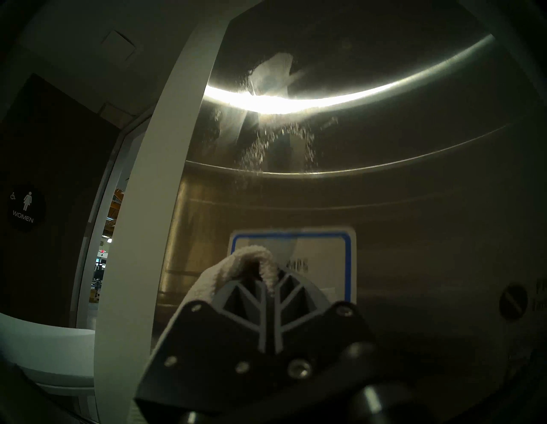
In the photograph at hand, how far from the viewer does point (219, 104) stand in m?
0.220

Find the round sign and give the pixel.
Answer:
[514, 302]

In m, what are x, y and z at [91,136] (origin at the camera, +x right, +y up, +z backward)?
(-1.389, 0.572, -1.394)

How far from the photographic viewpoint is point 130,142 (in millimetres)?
1726

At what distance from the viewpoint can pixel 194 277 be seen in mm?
153

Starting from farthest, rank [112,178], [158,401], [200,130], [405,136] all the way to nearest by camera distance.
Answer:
1. [112,178]
2. [200,130]
3. [405,136]
4. [158,401]

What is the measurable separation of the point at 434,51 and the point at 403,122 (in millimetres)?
70

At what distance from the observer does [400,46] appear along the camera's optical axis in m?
0.126

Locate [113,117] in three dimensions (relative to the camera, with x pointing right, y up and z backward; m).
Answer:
(-1.290, 0.767, -1.515)

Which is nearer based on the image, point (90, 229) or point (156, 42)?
point (156, 42)

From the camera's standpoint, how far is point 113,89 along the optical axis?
4.980ft

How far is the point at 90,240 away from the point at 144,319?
5.264 feet

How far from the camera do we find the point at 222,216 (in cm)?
15.9

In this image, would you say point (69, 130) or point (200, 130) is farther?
point (69, 130)

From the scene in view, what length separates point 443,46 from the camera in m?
0.108

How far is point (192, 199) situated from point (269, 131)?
9.1 centimetres

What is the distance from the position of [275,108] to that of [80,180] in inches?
71.06

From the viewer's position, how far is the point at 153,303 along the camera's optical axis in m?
0.250
